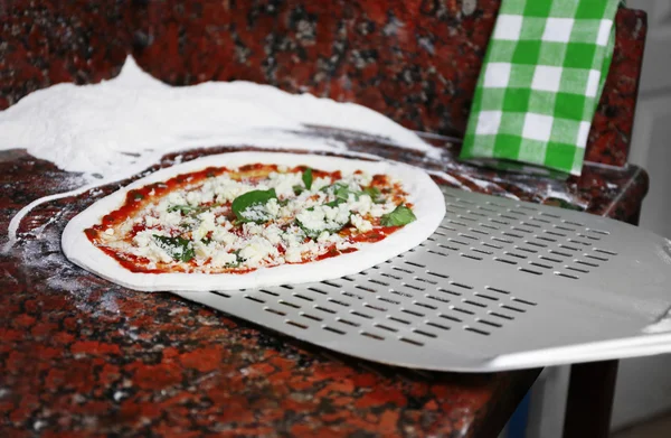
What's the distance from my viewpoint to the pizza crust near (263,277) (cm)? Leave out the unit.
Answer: 78.1
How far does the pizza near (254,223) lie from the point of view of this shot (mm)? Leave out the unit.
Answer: 873
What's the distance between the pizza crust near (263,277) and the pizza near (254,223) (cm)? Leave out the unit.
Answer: 10.1
